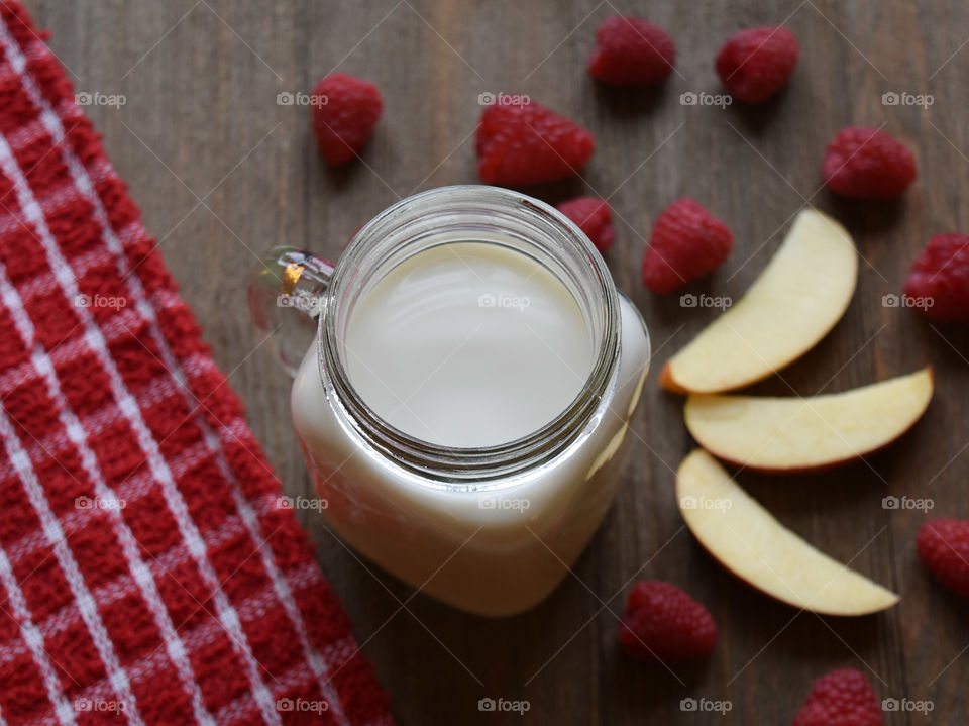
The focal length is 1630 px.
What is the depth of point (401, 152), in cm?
48.5
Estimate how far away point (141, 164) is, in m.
0.482
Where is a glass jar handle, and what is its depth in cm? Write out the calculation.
Pixel: (289, 301)
Edges: (286, 371), (292, 247)
Size in the image = sqrt((292 - 286)^2 + (371 - 247)^2) = 124 px
True size ≈ 3.2 cm
Depth = focal length * true size / size in the image = 1630 * 3.2 / 124 = 42.1 cm
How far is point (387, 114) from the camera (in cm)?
48.8
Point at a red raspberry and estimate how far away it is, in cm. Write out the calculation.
Pixel: (529, 145)
Edges: (475, 142), (594, 147)
Size in the image = sqrt((594 - 475)^2 + (147 - 142)^2) = 119 px
True size ≈ 3.4 cm
Depth = focal length * true size / size in the image = 1630 * 3.4 / 119 = 46.6 cm
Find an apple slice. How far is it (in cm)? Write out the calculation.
Pixel: (806, 424)
Edges: (693, 436), (928, 406)
Size in the image = sqrt((928 - 693)^2 + (436 - 406)^2) = 237 px
True size ≈ 6.8 cm
Depth = focal length * true size / size in the image = 1630 * 6.8 / 237 = 46.8 cm
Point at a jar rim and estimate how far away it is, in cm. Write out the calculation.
Pixel: (490, 454)
Edges: (420, 476), (538, 200)
Size in the image = sqrt((538 - 420)^2 + (476 - 200)^2) = 300 px
True size ≈ 6.8 cm
Depth = focal length * true size / size in the image = 1630 * 6.8 / 300 = 36.9 cm
